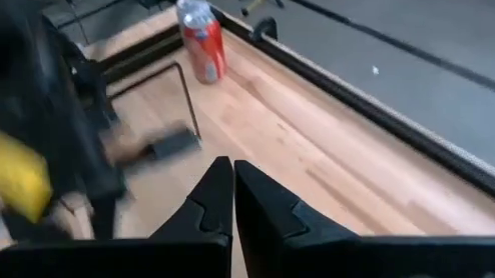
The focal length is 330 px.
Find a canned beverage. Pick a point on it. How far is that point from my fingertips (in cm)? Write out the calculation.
Where the fingertips would meet: pixel (240, 169), depth ~ 10.9 cm
Canned beverage: pixel (200, 30), depth ~ 55.2 cm
Forward = object depth - fingertip depth = 55.2 - 10.9 = 44.3 cm
Right of the fingertips ~ -2.4 cm
Down from the fingertips ~ -16.2 cm
Straight-line distance = sqrt(forward**2 + right**2 + down**2) = sqrt(44.3**2 + (-2.4)**2 + (-16.2)**2) = 47.2 cm
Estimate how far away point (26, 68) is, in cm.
18.5
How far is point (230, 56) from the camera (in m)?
0.680
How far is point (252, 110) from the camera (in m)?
0.563
